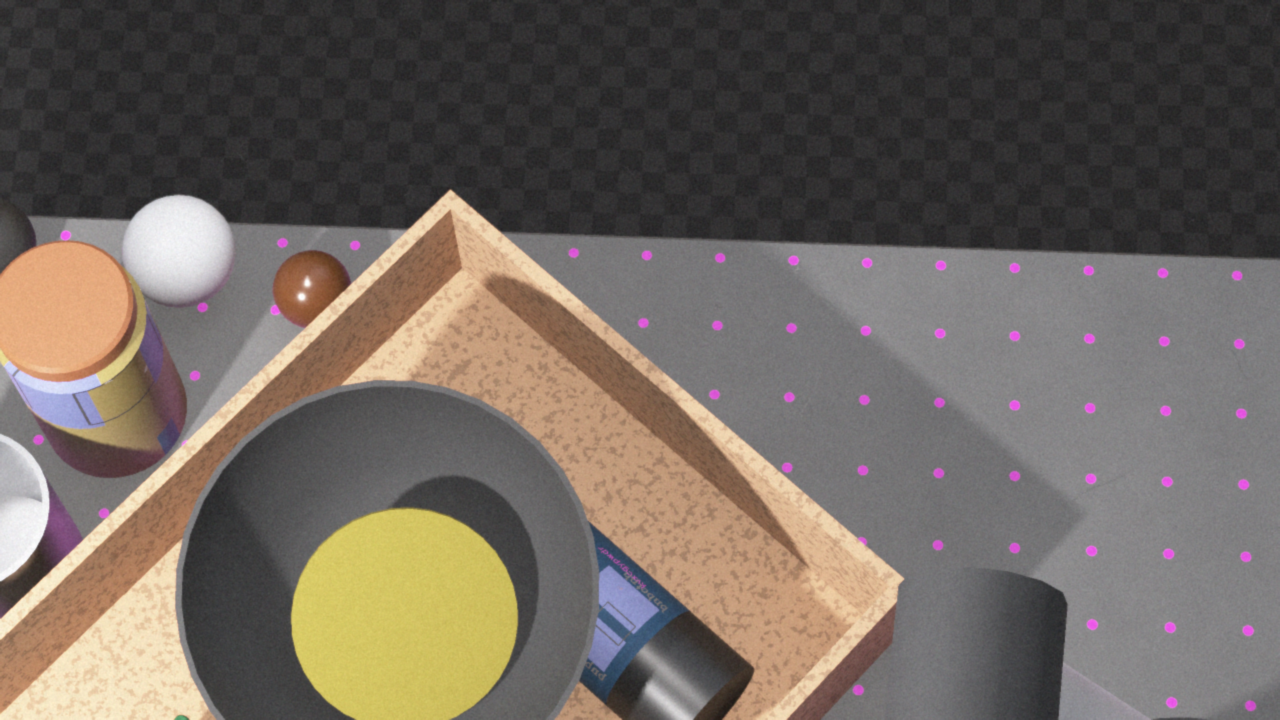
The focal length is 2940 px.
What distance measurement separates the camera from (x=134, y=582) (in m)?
1.443

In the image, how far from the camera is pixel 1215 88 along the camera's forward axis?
244.1 cm

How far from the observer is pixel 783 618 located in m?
1.431

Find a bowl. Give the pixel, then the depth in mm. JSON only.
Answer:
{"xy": [354, 477], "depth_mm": 1386}

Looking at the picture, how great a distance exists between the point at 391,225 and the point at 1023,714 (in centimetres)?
147.4

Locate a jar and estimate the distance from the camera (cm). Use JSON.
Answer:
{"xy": [89, 359], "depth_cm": 134.1}

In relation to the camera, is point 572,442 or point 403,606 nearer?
point 403,606

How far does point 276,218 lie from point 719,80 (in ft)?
1.266

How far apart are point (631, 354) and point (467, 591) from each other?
0.143 meters

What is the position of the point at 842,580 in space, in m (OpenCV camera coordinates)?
(0.097, 0.106, 1.412)

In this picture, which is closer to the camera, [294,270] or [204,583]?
[204,583]

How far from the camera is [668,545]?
4.746ft

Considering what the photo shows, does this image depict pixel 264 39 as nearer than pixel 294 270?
No

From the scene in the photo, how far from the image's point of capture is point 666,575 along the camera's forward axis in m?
1.441

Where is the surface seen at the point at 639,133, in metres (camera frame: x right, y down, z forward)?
(0.000, -0.188, 2.438)

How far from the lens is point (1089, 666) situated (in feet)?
4.665

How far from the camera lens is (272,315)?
1501mm

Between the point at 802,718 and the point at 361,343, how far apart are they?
0.293 meters

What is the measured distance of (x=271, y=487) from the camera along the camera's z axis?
4.488 feet
